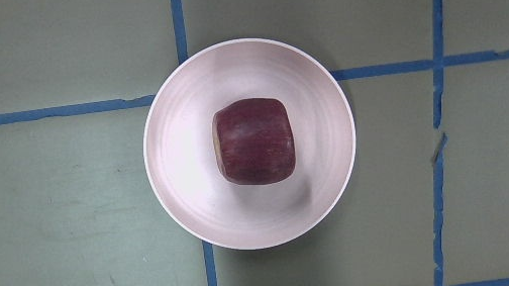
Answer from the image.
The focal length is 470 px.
Determine whether the plate near <178, 190> is narrower than 4.8 in.
Nope.
What's the camera's distance to the plate near <178, 190> (inches)?
17.9 in.
